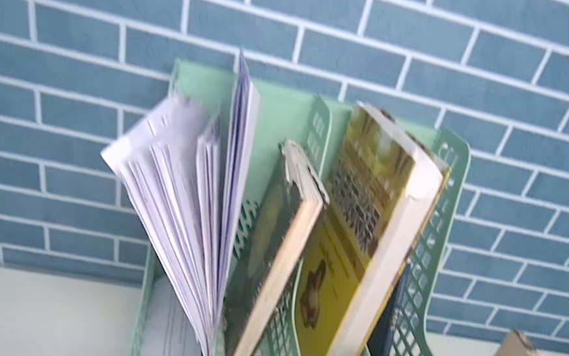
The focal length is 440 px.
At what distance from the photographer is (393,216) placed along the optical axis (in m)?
0.394

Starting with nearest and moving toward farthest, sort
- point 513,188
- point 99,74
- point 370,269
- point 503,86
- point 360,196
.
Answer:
1. point 370,269
2. point 360,196
3. point 99,74
4. point 503,86
5. point 513,188

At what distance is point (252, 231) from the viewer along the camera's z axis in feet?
1.891

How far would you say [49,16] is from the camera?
0.495m

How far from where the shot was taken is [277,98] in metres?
0.529

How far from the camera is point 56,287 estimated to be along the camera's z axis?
54.4 centimetres

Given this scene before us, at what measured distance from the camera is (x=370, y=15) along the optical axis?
1.693 ft

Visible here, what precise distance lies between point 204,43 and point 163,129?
0.165 meters

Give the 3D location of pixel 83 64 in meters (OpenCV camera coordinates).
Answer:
(-0.222, -0.110, 0.513)

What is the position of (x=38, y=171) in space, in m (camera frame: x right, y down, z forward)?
(-0.305, -0.003, 0.550)

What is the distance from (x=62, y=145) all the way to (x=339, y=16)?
1.143 feet

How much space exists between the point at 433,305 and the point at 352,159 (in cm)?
32.3

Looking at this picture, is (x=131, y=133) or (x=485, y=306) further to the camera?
(x=485, y=306)

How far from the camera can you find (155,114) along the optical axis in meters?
0.392

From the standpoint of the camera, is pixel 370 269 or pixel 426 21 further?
pixel 426 21

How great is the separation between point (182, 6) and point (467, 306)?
57.0cm

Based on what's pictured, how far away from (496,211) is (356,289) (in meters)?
0.311

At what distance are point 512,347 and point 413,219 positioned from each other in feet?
0.482

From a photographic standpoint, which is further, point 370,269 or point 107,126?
point 107,126

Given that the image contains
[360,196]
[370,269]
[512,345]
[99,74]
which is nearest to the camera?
[512,345]

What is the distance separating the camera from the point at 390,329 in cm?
45.4

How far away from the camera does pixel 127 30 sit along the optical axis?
505mm

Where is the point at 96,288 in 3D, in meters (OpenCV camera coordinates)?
(-0.250, 0.139, 0.561)
